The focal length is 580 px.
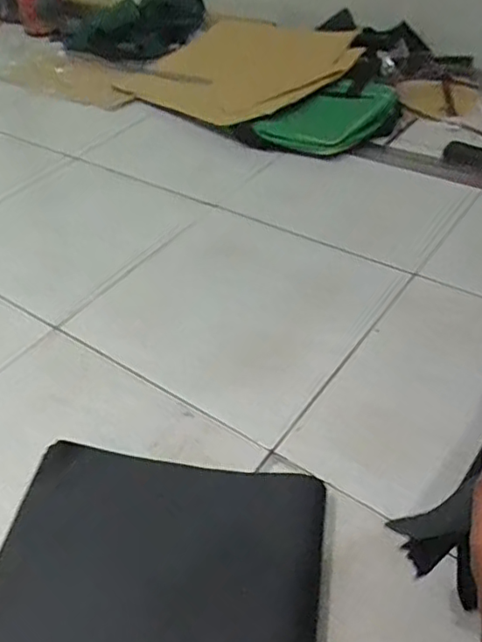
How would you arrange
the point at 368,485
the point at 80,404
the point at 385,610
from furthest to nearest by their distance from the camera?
the point at 80,404 → the point at 368,485 → the point at 385,610

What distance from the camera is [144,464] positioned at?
63.7 cm

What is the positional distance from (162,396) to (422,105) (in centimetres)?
106.1

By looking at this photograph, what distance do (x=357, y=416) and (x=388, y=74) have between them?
101.1cm

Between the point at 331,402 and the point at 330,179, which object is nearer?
the point at 331,402

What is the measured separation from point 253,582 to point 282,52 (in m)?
1.269

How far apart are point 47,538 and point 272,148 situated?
37.17 inches

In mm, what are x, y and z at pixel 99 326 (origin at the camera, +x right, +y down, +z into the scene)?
(-212, 9, 854)

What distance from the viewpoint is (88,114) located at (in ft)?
4.575

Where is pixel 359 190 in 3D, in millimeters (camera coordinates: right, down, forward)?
(246, -271, 1213)

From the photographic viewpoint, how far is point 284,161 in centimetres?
123.9

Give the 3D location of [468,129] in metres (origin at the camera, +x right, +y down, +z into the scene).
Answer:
(0.473, -0.398, 1.229)

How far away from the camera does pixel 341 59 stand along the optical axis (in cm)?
133.8

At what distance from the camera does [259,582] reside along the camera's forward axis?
1.818 feet

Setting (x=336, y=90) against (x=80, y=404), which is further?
(x=336, y=90)

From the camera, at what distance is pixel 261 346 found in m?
0.797

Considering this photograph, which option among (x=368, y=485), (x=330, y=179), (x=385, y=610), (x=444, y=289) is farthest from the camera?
(x=330, y=179)

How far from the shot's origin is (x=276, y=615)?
53.9 cm

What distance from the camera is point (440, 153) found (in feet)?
3.637

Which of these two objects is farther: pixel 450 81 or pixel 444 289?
pixel 450 81

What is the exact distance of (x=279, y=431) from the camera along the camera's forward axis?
74.3 cm

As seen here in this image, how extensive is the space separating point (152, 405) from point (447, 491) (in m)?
0.364

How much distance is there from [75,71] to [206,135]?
51.4cm
